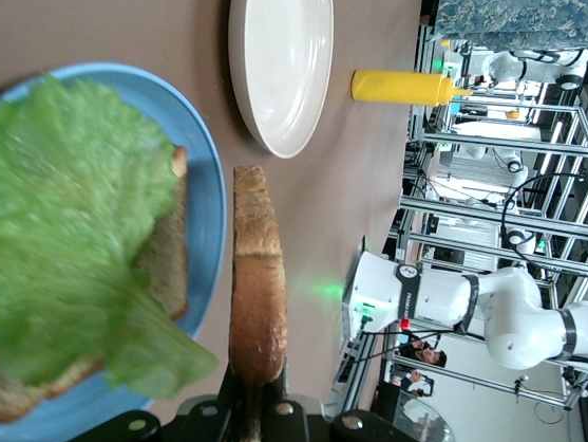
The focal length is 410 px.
What is the distance between the camera and the ruffled green lettuce leaf @ (57, 260)? A rough figure will do.
Answer: Approx. 16cm
Find the real distance, not the image one, between the spot at pixel (168, 375) and the ruffled green lettuce leaf @ (57, 260). A rough figure will do.
Answer: Approx. 9cm
Which is closer to where the photo was taken from, the spot at pixel (16, 137) or the spot at pixel (168, 375)?
Answer: The spot at pixel (16, 137)
